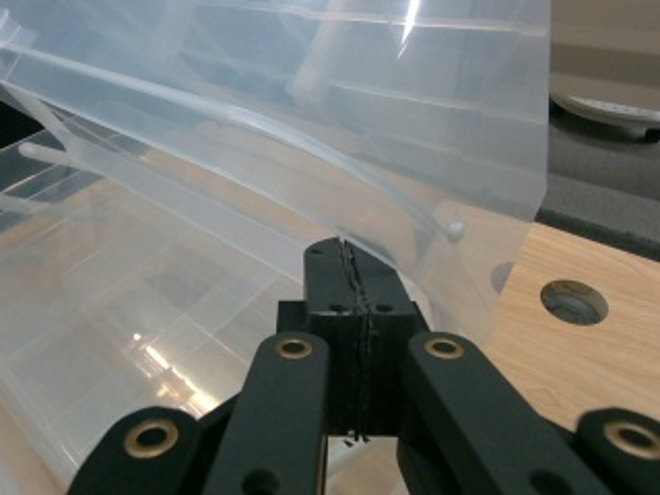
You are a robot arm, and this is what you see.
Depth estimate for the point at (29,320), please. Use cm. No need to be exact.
38
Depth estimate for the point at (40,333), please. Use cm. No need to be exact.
37
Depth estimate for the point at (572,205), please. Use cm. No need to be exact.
142
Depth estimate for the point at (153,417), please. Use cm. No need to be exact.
6
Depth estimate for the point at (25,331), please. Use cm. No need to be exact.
37
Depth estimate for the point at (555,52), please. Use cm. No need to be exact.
123
